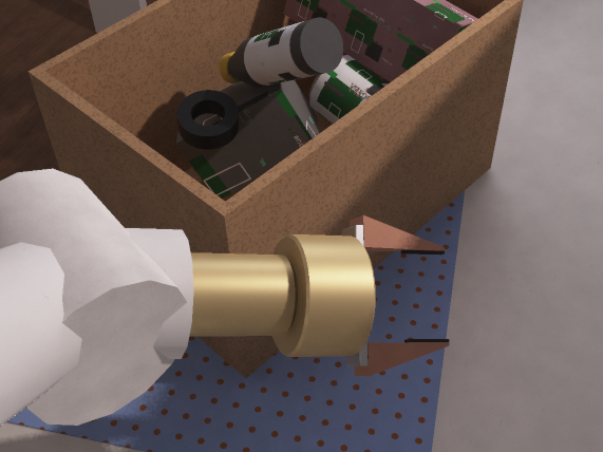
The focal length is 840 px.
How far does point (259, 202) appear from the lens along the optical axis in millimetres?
637

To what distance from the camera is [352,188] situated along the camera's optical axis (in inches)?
28.99

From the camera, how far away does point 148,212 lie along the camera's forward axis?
71.8 cm

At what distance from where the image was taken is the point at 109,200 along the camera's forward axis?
2.533 ft

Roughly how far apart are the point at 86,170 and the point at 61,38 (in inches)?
71.12

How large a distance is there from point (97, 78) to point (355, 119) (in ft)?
0.87

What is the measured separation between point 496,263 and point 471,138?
5.13 inches

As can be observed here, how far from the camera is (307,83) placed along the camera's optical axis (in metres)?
1.05

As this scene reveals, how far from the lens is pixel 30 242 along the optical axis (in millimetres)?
461

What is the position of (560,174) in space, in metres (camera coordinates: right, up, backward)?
(0.287, 0.057, -0.948)

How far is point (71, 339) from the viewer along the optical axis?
435 millimetres

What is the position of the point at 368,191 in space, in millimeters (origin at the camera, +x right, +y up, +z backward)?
(60, 31, -762)

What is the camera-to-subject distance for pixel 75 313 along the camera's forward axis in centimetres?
43.0

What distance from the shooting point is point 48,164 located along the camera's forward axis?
6.796ft

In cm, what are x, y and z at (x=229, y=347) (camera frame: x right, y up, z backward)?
(-6.5, -11.1, -76.1)

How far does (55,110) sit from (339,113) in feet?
0.91
